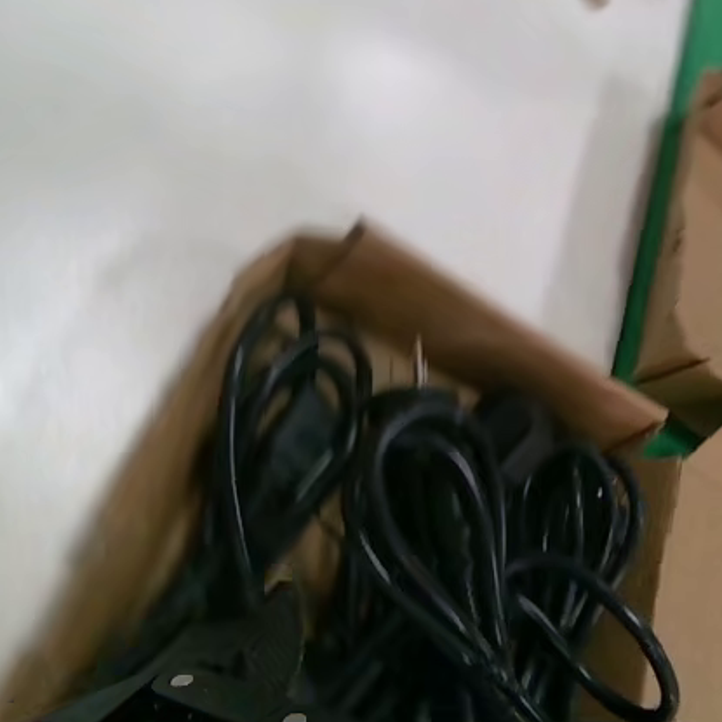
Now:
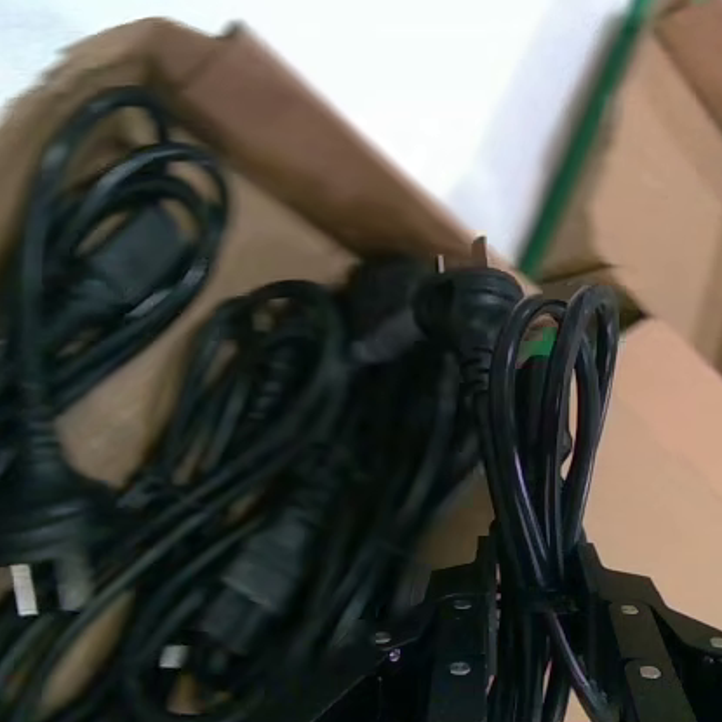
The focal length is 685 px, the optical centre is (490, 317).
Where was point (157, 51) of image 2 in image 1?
[299, 256]
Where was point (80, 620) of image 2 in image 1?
out of view
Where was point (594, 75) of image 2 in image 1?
[649, 177]
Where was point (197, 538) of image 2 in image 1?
[383, 676]
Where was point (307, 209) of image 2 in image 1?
[428, 357]
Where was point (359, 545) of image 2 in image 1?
[524, 663]
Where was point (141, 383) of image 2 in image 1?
[315, 539]
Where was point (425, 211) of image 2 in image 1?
[536, 346]
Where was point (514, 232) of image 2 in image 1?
[604, 338]
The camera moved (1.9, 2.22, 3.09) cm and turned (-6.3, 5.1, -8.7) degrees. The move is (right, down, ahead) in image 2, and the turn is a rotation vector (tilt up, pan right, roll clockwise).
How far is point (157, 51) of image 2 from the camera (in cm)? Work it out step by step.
In image 1: (299, 256)
Lens distortion: small
Corrected for the turn = (299, 256) rotated by (6.3, -5.1, 8.7) degrees = (245, 142)
Disparity in y = 142 - 51 = 91 px
Pixels from centre = 142 - 317 = -175 px
Depth = (focal length · move down - pixels from centre · move ahead) / disparity = (685 · 2.22 - (-175) · 3.09) / 91 = (1520.7 - (-540.75)) / 91 = 2061.45 / 91 = 22.7 cm
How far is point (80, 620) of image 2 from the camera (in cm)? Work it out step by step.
In image 1: out of view, so can't triangulate
Estimated depth ≈ 20.7 cm
